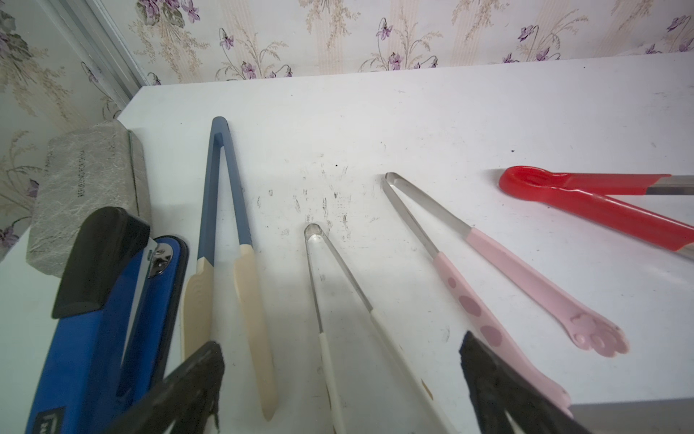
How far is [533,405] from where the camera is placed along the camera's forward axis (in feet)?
0.203

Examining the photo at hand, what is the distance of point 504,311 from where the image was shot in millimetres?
165

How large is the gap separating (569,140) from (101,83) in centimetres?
60.1

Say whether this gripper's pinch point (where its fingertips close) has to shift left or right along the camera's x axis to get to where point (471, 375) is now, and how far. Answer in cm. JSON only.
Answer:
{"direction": "right", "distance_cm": 4.6}

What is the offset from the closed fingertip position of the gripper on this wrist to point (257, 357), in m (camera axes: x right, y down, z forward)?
(-0.050, 0.028, 0.046)

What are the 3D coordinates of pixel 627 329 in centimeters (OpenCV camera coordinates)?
(17.9, 6.8, 15.3)

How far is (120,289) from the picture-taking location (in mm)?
143

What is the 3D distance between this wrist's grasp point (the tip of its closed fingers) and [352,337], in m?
0.070

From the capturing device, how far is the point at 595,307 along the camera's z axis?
160mm

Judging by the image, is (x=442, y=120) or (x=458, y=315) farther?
(x=442, y=120)

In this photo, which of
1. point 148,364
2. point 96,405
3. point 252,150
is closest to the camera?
point 96,405

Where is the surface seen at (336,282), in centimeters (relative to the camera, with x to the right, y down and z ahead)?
(-0.5, 4.8, 18.2)

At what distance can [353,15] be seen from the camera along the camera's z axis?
0.337 meters

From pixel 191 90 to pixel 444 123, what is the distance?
356 millimetres

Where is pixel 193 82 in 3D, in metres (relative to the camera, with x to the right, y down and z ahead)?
(-0.236, -0.195, 0.383)

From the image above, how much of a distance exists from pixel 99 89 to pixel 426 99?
0.455 m

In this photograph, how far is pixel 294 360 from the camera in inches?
6.07

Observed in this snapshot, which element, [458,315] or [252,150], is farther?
[252,150]

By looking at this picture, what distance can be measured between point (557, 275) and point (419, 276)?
9.7 centimetres

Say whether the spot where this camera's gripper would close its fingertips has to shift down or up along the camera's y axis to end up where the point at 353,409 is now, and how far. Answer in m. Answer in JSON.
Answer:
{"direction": "down", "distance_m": 0.054}

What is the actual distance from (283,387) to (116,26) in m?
0.463

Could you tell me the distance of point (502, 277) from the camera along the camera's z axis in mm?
178

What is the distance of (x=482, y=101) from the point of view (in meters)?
0.310

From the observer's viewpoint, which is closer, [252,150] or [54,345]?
[54,345]

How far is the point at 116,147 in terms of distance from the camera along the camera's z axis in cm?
24.1

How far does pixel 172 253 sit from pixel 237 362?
0.098 metres

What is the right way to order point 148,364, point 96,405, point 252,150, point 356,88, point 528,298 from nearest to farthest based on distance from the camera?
point 96,405 < point 148,364 < point 528,298 < point 252,150 < point 356,88
